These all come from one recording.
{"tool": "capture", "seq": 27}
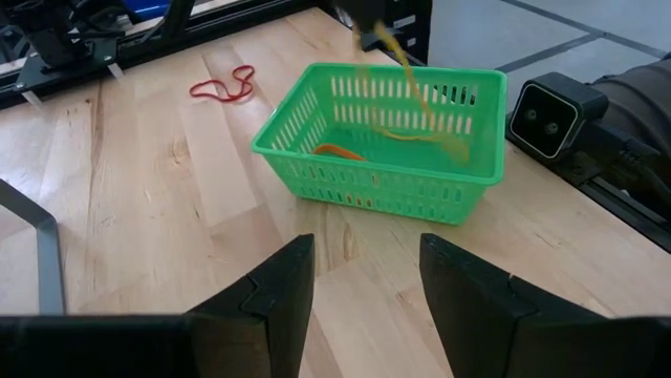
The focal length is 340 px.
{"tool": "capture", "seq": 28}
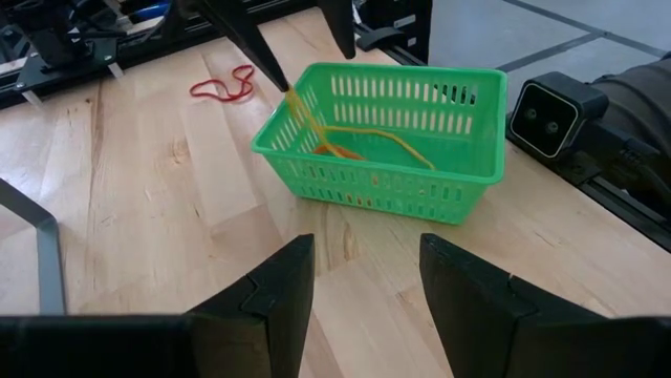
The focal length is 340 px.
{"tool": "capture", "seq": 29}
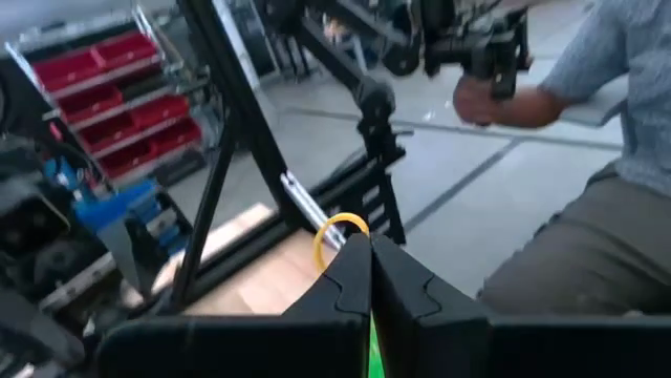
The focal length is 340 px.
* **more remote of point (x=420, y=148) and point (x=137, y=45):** point (x=137, y=45)
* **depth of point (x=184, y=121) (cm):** 368.9
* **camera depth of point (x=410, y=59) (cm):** 57.8
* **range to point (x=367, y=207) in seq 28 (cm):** 24.1
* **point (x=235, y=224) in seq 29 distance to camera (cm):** 69.8
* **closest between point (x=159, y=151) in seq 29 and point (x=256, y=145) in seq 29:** point (x=256, y=145) in seq 29
